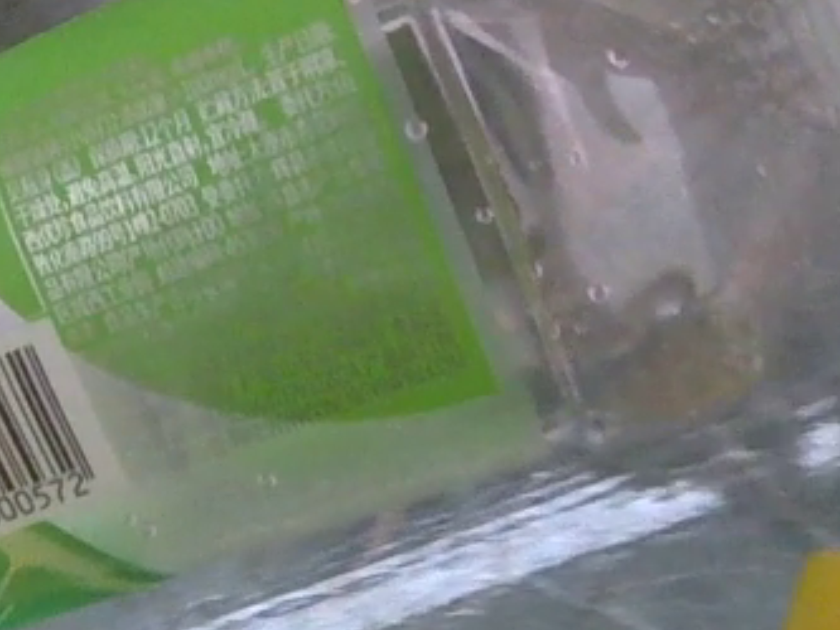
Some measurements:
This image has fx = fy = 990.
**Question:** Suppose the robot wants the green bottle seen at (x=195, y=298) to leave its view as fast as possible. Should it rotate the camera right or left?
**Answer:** right

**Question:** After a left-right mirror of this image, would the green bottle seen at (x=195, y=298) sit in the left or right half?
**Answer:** right

